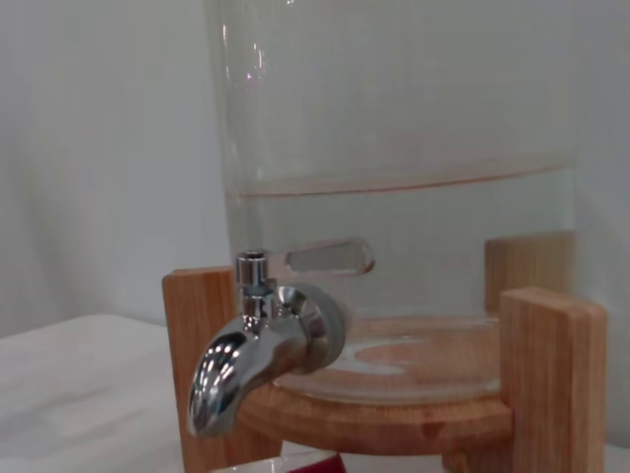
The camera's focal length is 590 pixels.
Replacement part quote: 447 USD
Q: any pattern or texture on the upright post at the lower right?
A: vertical wood grain
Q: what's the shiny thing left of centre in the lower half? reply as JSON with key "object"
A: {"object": "metal faucet"}
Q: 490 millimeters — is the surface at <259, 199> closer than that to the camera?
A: yep
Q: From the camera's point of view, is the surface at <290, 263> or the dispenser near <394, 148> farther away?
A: the dispenser near <394, 148>
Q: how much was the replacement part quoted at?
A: The replacement part was quoted at 447 USD.
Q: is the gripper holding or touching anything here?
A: nothing visible, no gripper in view
